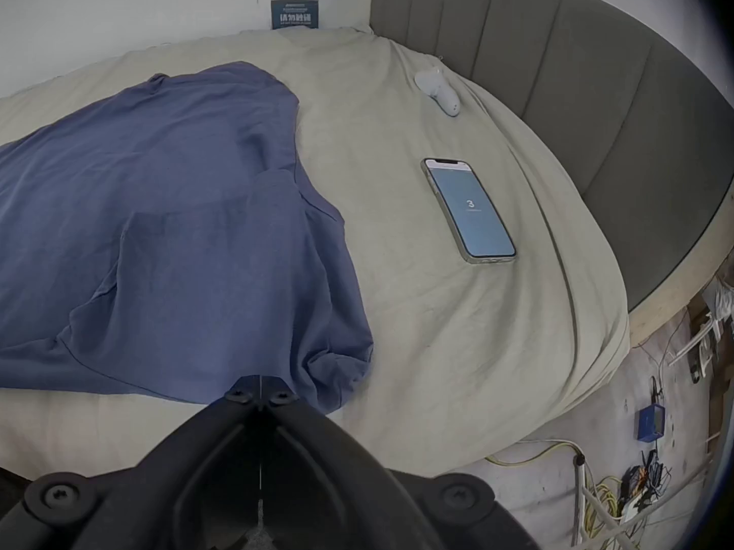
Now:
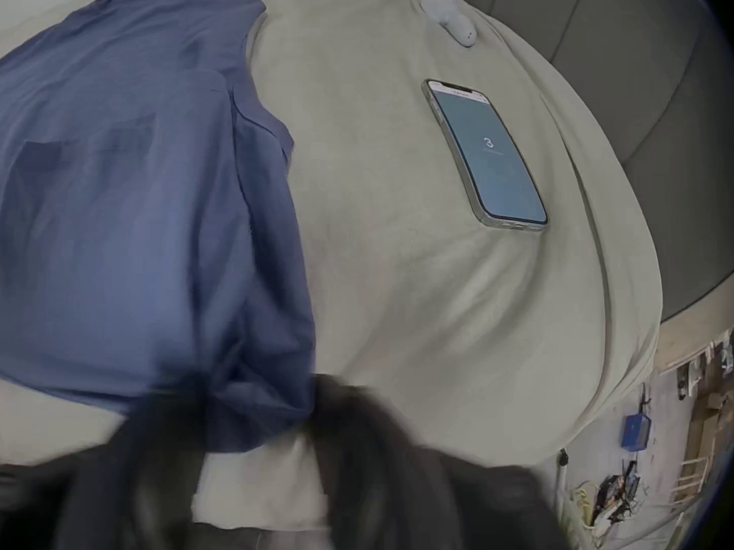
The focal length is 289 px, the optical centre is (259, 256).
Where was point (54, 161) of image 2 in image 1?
[161, 229]
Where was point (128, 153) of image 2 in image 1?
[227, 227]
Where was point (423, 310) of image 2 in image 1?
[434, 320]
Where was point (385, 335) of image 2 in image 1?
[413, 336]
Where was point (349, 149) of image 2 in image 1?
[378, 222]
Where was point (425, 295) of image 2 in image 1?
[434, 311]
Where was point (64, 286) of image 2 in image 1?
[197, 323]
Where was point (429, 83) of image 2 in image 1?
[426, 162]
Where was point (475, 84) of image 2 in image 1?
[460, 153]
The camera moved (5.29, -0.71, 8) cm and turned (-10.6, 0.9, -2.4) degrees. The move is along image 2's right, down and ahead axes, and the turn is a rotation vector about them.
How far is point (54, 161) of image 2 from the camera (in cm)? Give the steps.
In image 1: (161, 229)
Lens distortion: too large to triangulate
Depth by eye ~ 16.5 cm
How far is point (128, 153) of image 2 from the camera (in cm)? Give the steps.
In image 1: (227, 227)
Lens distortion: too large to triangulate
Depth by eye ~ 16.3 cm
